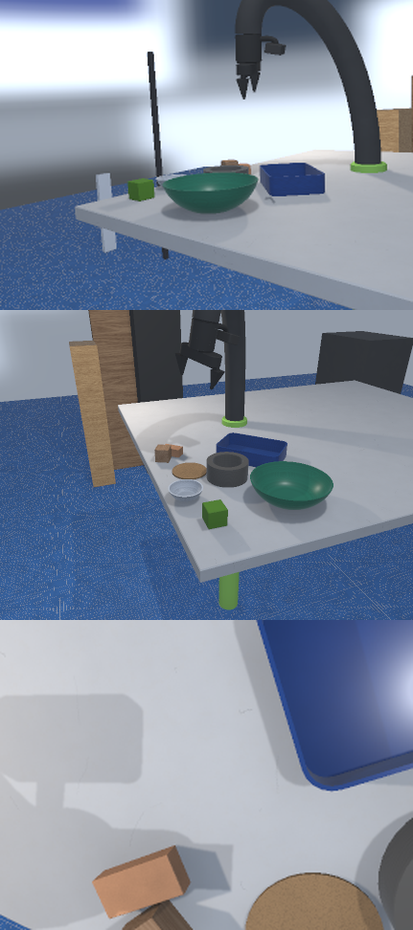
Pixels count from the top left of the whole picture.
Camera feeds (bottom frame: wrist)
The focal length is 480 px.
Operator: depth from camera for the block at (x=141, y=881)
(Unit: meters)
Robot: 0.307 meters.
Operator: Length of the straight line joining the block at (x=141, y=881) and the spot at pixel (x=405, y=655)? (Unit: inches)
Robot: 8.2 inches.
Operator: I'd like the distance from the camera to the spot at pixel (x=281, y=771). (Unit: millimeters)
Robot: 309 millimeters.
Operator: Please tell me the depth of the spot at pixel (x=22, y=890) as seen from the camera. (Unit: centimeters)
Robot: 34.9 centimeters.
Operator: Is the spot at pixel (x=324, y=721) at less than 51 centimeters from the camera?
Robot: Yes.
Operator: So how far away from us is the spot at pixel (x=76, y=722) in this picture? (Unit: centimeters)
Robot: 32.6 centimeters.
